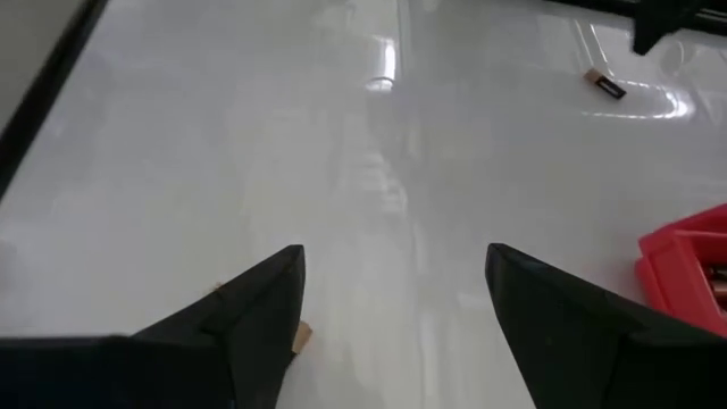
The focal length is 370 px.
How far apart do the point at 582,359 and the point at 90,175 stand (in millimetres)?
289

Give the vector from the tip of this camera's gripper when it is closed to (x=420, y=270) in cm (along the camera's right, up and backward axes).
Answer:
(3.0, -2.9, -14.8)

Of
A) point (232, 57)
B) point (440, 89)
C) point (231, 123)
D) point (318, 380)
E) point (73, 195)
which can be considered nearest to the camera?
point (318, 380)

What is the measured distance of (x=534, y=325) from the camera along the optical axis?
0.270 feet

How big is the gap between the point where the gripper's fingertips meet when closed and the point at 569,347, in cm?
4.9

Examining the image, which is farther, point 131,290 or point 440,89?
point 440,89

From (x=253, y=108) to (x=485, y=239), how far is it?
0.682 feet

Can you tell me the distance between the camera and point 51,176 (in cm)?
24.1

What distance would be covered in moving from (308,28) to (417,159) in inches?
6.63

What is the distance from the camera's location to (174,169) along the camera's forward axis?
25.8cm

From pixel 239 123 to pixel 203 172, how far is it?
50mm

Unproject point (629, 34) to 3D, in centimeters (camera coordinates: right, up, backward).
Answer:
(32.5, 20.4, -44.4)

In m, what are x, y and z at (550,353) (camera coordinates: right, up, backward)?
(0.040, -0.032, -0.077)

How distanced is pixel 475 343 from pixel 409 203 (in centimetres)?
10.6

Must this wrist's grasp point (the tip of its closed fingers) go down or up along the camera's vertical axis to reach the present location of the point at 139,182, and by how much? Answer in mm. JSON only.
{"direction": "up", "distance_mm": 32}

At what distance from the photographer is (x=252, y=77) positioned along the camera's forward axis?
0.309 m

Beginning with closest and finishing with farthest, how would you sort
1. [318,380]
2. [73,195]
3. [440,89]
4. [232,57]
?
1. [318,380]
2. [73,195]
3. [232,57]
4. [440,89]

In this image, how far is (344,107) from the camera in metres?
0.312

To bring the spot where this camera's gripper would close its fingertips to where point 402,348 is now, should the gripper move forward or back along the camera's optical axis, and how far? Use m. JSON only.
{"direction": "forward", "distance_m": 0.122}

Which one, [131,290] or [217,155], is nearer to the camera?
[131,290]

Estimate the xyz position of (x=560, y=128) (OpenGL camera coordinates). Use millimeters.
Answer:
(188, 70, -348)

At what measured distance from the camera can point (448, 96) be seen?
34.1 centimetres

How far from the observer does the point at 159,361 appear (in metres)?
0.042

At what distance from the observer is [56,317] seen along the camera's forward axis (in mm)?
205

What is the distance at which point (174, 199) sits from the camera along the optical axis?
0.816 ft

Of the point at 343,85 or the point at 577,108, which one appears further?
the point at 577,108

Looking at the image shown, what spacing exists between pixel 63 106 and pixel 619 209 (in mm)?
448
